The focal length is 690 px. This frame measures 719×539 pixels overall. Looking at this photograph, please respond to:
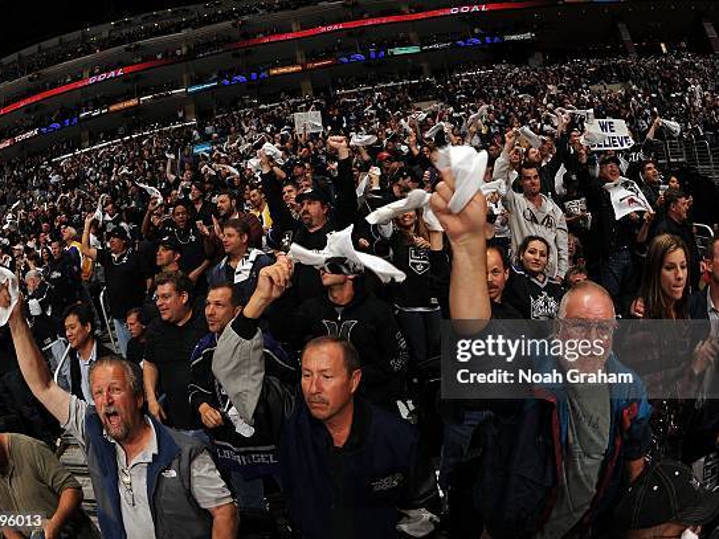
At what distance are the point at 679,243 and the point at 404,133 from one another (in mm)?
9173

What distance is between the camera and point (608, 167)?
6.55 m

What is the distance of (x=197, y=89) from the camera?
135 feet

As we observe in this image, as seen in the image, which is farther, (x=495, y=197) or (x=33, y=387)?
(x=495, y=197)

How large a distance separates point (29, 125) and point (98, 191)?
956 inches

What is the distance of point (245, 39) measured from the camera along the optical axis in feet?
138

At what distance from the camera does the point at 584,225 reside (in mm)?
6711

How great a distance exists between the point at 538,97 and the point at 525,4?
18.6 metres

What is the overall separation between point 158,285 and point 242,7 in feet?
145

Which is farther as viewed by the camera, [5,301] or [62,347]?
[62,347]

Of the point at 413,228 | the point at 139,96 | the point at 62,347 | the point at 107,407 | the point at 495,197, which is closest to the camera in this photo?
the point at 107,407

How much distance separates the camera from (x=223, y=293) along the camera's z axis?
343 cm

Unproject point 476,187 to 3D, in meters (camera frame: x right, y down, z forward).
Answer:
(0.33, -0.23, 1.93)

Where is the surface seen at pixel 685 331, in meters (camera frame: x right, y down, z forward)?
(1.56, 0.30, 3.27)

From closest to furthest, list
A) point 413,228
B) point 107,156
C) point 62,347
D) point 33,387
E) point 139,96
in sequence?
point 33,387 → point 413,228 → point 62,347 → point 107,156 → point 139,96

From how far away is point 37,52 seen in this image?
149 feet

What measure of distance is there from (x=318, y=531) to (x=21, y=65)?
48908 mm

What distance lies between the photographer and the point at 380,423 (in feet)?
8.28

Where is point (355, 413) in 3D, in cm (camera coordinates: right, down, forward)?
(-1, 53, 251)

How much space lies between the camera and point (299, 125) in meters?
11.6

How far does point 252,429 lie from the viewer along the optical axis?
323 centimetres

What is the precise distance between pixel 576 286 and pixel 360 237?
9.70ft

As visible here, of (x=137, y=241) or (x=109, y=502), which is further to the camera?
(x=137, y=241)
